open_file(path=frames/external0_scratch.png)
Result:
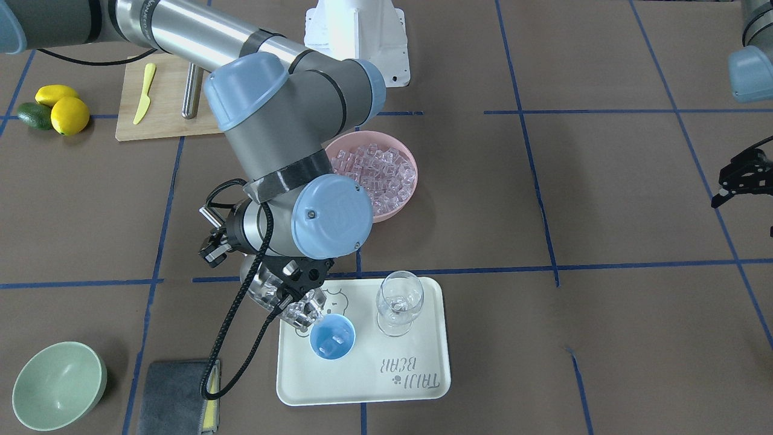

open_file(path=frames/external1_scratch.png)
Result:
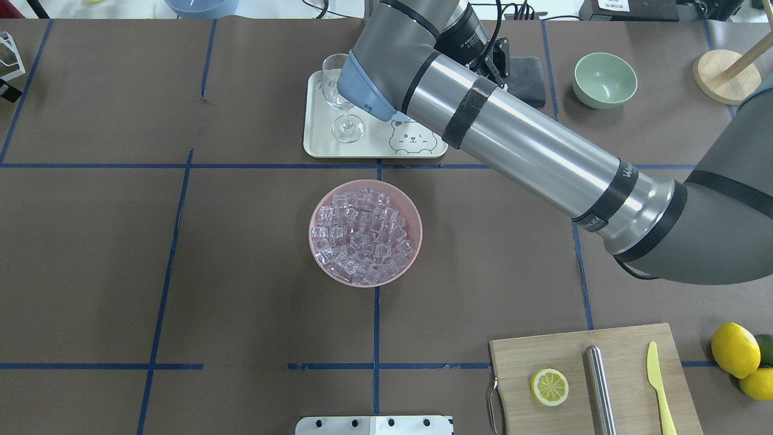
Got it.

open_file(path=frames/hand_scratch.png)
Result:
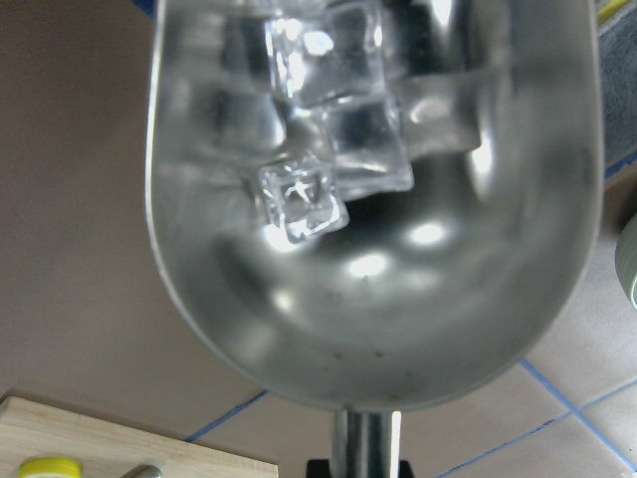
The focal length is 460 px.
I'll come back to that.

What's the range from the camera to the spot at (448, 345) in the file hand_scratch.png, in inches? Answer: 6.0in
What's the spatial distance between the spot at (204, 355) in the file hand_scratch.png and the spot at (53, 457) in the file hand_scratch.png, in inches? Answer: 7.9in
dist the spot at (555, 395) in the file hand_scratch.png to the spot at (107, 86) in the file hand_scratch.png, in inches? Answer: 24.6in
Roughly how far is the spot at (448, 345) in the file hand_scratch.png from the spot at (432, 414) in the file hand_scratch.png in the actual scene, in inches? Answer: 18.7in
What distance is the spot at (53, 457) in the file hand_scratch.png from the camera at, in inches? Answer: 18.2in
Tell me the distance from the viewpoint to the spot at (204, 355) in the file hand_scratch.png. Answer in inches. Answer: 16.7in
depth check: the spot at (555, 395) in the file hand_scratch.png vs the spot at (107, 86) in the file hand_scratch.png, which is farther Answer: the spot at (555, 395) in the file hand_scratch.png
